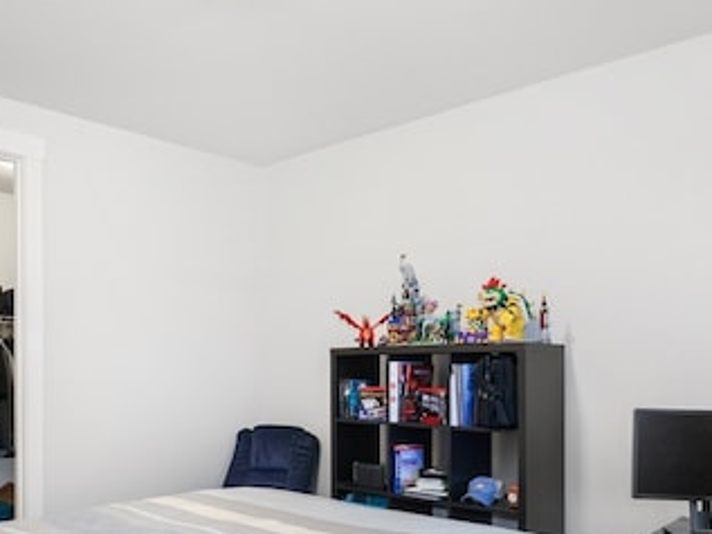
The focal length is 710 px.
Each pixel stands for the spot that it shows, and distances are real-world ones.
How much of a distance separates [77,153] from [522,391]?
8.02ft

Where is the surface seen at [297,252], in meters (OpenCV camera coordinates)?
(-0.37, -0.08, 4.28)

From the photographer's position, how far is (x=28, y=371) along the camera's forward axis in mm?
3183

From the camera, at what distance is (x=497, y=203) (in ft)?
11.4

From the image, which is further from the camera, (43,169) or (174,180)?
(174,180)

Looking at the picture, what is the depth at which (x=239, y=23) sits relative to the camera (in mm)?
2687

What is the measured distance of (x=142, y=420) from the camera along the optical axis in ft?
12.0

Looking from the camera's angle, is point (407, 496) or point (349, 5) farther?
point (407, 496)

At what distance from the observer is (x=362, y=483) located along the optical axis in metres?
3.34

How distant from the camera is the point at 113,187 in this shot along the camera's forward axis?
3.70m

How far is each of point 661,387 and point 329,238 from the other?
194cm

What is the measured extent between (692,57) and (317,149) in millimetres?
1981

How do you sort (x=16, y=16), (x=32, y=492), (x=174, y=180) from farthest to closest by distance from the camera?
(x=174, y=180) → (x=32, y=492) → (x=16, y=16)

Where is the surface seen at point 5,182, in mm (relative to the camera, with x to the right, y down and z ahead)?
(-2384, -567, 4666)

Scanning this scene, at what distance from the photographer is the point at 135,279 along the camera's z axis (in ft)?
12.3

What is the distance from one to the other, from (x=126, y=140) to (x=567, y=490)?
9.23ft

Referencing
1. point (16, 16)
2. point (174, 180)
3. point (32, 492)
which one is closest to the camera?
point (16, 16)

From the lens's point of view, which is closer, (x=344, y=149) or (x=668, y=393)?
(x=668, y=393)

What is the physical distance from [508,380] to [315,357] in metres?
1.39

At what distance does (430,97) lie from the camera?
3506 mm

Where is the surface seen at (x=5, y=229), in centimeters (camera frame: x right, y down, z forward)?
(-249, -26, 484)

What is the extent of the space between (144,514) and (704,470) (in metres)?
1.94

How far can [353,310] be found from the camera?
13.0ft
